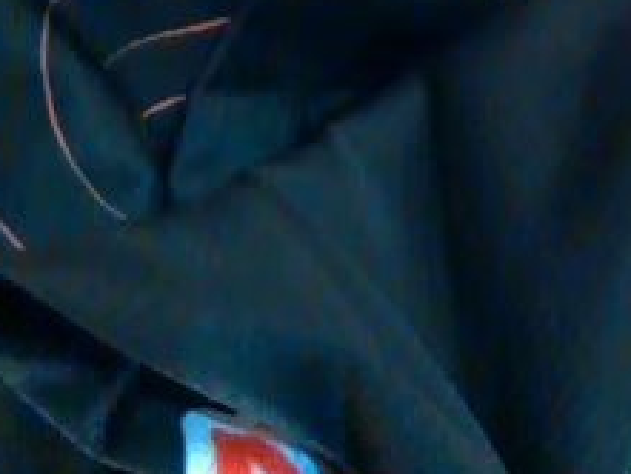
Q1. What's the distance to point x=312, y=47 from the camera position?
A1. Roughly 18.7 centimeters.

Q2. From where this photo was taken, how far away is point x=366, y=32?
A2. Roughly 18.8 centimeters.

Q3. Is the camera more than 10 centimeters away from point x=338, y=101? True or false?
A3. True.

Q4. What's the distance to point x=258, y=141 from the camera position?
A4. Roughly 19.3 centimeters.

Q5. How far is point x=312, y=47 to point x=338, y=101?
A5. Roughly 1.3 centimeters.

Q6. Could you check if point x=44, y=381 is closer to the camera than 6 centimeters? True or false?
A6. False.

